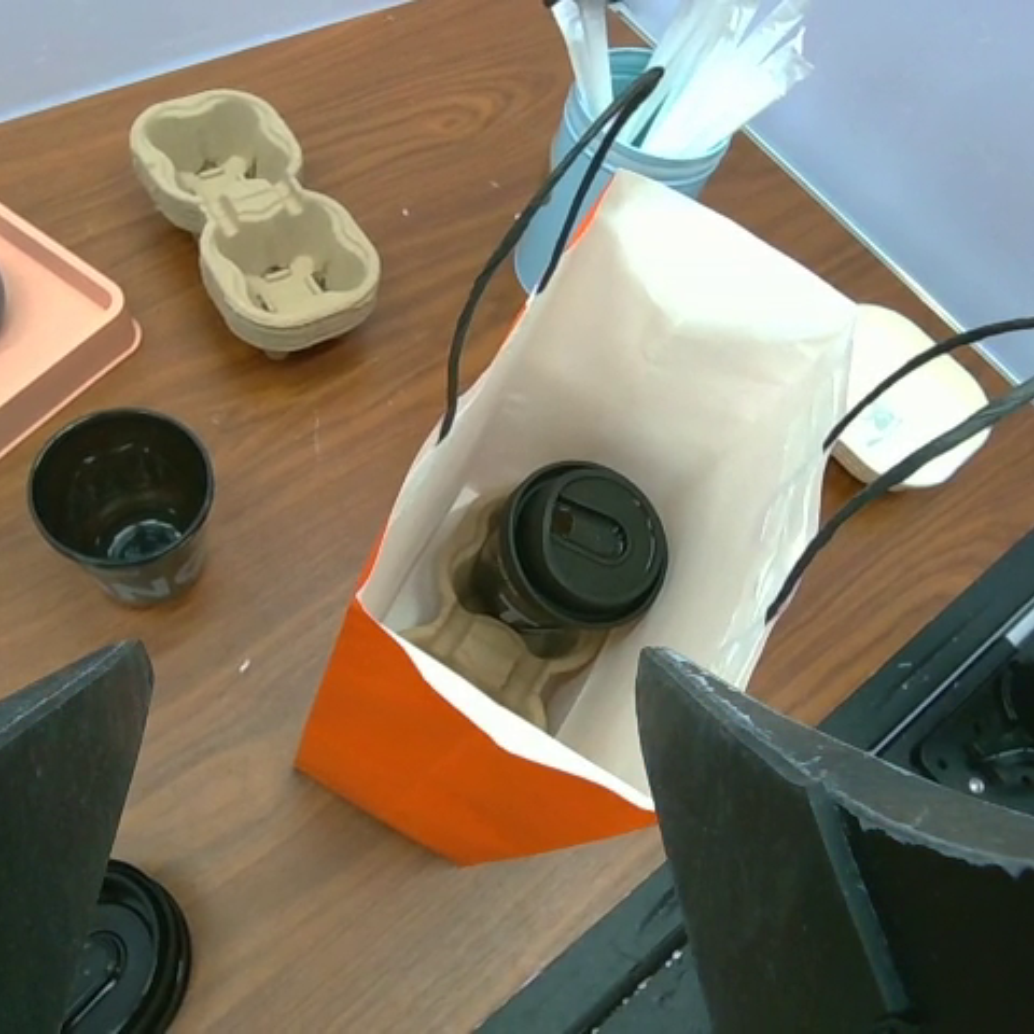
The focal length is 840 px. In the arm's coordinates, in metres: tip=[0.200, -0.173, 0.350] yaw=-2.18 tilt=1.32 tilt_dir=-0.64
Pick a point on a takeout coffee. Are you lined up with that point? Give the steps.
Takeout coffee: at (574, 554)
Going straight down, the gripper lands at: (328, 859)
Gap right in the picture ≈ 0.106 m
Gap up in the picture ≈ 0.125 m
Picture right, in the arm's axes = (cos(yaw), sin(yaw)) = (cos(-2.18), sin(-2.18)) = (-0.572, -0.820)
Picture up, in the arm's axes = (-sin(yaw), cos(yaw)) = (0.820, -0.572)
Move = gap right × picture right + gap up × picture up = 0.106 × (-0.572, -0.820) + 0.125 × (0.820, -0.572) = (0.042, -0.158) m
Target = tip + move = (0.200, -0.173) + (0.042, -0.158) = (0.242, -0.331) m
Length of the move = √(0.042² + (-0.158)²) = 0.163 m
Lined up (within 0.02 m)? 0.163 ≥ 0.02, so no
